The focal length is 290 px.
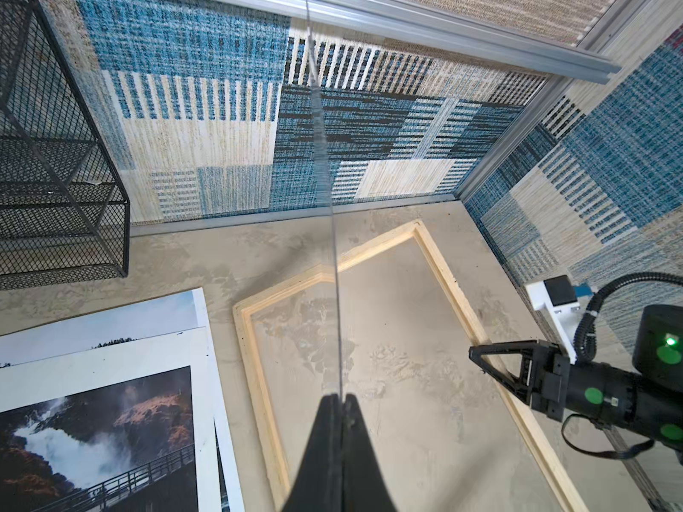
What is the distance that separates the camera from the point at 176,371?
0.410 meters

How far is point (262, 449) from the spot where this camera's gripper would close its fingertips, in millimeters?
377

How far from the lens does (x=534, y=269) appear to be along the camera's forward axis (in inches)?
27.69

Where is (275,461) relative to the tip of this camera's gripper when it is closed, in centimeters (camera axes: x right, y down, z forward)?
(-8.8, 21.2, 30.1)

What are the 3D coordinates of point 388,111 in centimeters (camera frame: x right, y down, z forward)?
(8.6, -25.0, 52.0)

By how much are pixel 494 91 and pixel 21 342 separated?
864mm

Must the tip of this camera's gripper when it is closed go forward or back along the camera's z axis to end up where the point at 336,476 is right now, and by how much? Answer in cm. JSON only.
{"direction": "back", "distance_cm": 3.1}

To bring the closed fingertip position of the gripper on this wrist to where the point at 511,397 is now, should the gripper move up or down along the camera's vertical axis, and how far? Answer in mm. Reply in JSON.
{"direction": "down", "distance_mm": 120}

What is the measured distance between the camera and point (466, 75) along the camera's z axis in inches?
20.16

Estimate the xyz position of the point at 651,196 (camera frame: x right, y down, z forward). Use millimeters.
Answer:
(538, -97, 499)

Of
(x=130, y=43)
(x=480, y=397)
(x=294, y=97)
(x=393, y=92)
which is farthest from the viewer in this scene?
(x=480, y=397)

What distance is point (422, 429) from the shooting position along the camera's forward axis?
18.82 inches

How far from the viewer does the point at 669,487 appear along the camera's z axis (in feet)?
1.809

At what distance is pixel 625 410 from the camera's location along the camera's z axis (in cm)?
29.4

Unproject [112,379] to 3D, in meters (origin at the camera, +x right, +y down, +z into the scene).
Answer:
(-0.306, 0.154, 0.384)

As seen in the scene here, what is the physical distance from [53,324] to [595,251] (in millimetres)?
941

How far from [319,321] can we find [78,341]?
34.4cm

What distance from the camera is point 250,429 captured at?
0.407m

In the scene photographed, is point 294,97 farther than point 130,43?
Yes

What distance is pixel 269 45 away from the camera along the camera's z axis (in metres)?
0.362

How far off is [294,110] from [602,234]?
63.1 centimetres

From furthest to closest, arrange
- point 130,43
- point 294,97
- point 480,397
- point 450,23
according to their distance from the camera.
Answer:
point 480,397 > point 294,97 > point 450,23 > point 130,43

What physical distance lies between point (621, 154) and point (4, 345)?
1.005 m

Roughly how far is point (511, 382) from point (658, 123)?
0.491 meters

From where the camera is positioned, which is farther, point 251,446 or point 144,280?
point 144,280

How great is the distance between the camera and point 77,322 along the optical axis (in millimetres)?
404

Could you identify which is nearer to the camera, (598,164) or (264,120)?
(264,120)
